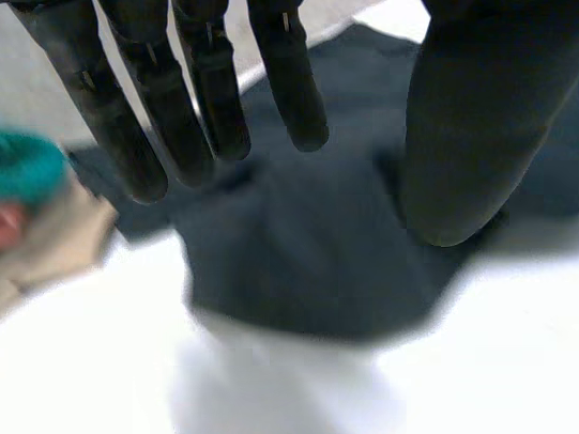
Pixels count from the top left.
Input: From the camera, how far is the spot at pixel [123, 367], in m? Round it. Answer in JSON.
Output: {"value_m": 0.25}
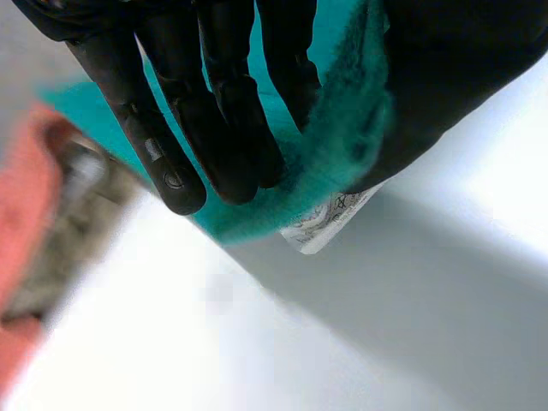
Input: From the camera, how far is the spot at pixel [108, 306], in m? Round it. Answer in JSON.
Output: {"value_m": 0.30}
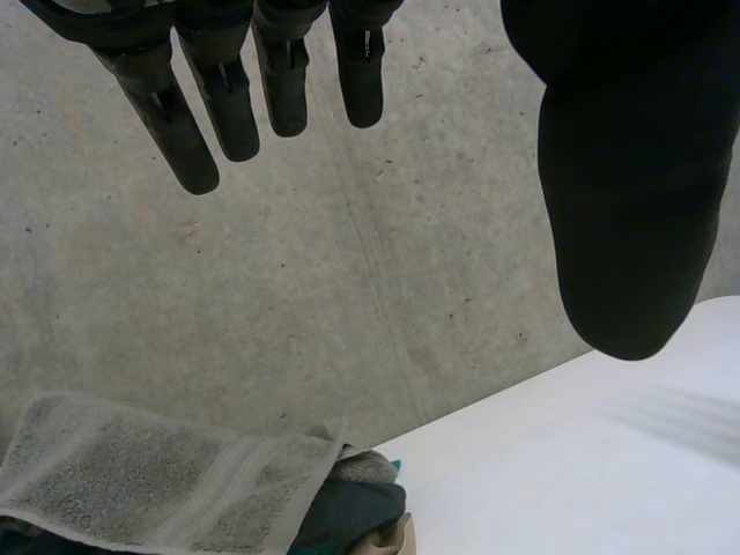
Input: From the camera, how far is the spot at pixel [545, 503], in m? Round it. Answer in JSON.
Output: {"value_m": 0.44}
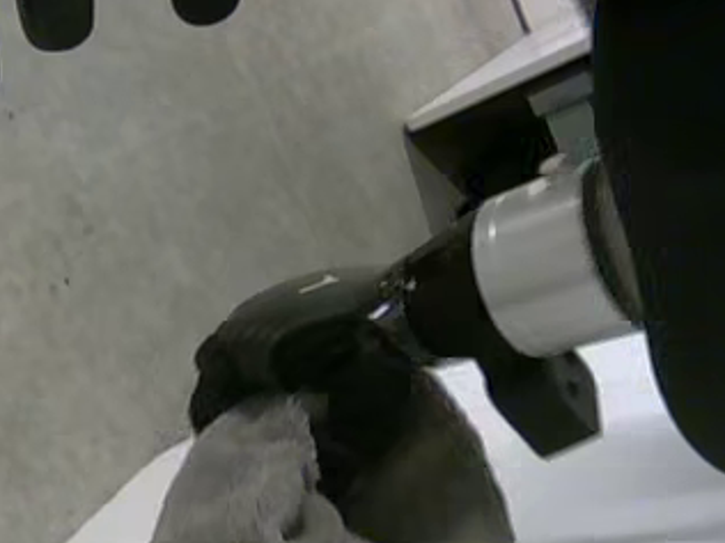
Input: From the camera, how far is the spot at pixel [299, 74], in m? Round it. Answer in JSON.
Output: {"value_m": 1.49}
